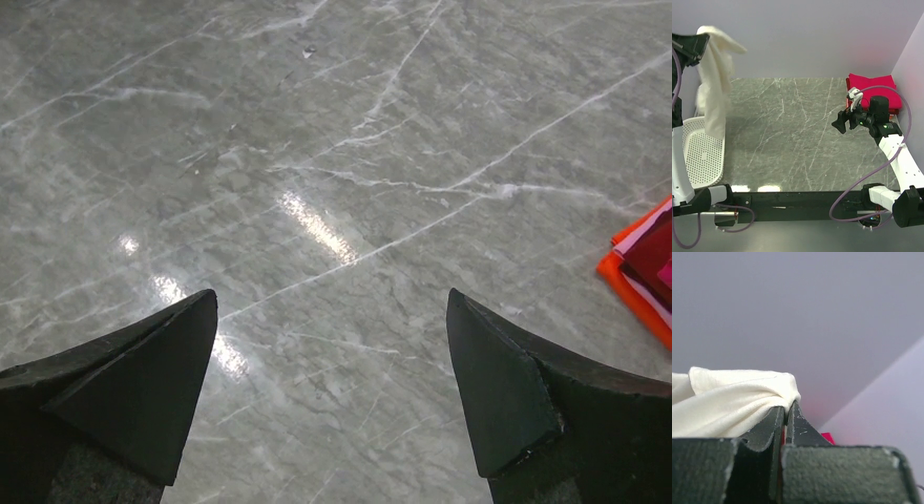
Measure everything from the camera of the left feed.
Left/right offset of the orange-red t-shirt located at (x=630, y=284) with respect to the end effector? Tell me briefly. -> From here, 22.3 centimeters right.
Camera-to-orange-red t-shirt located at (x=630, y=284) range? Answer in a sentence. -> I'd estimate 31.2 centimeters.
